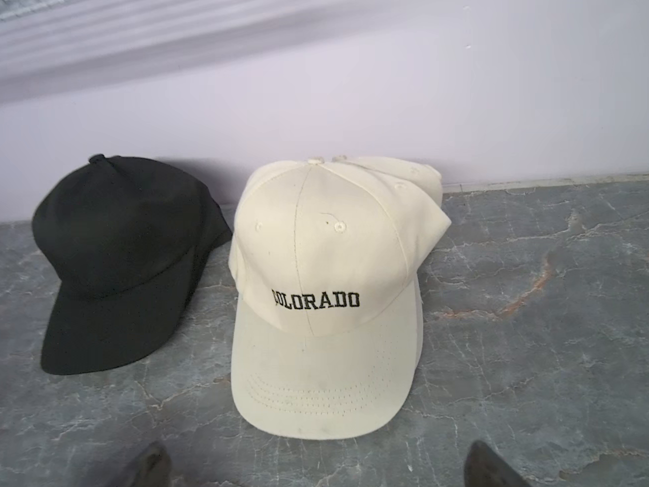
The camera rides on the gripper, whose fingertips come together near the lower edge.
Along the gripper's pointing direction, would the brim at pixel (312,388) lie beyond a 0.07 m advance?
yes

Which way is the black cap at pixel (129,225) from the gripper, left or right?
Easy: left.

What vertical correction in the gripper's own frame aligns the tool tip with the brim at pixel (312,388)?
The gripper should go 0.115 m down.

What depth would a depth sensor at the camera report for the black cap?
I'd estimate 0.334 m.

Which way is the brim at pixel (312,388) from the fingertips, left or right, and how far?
0.002 m left, more or less.

